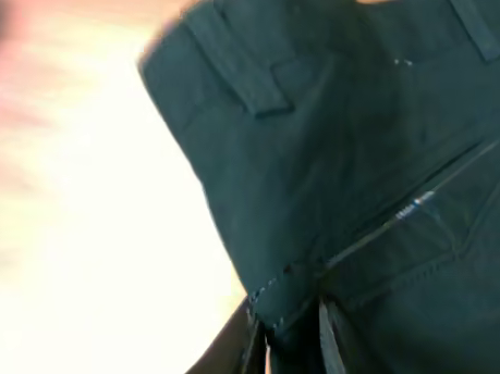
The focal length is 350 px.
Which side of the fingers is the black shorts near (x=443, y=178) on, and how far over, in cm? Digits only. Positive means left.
-8.2
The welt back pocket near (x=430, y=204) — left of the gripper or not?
no
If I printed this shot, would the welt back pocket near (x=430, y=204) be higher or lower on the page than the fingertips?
higher
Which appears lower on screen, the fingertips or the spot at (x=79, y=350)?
the spot at (x=79, y=350)
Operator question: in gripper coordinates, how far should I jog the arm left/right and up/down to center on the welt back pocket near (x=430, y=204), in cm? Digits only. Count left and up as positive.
[-7.4, -2.5]
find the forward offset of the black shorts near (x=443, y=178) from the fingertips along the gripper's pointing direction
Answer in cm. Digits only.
11.0
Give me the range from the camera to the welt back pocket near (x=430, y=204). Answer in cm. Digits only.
19.8
